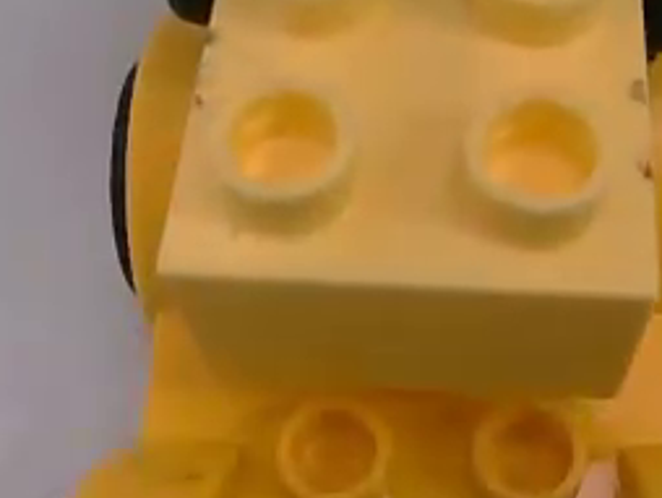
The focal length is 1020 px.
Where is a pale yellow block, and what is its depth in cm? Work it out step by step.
Pixel: (420, 126)
Edges: (188, 123), (651, 146)
Span in pixels = sqrt((651 - 188)**2 + (146 - 123)**2) = 464 px
Real span ~ 3.2 cm
Distance = focal length * real span / span in pixels = 1020 * 3.2 / 464 = 7.0 cm
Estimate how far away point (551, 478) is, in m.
0.083
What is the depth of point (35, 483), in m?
0.104
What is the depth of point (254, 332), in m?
0.073
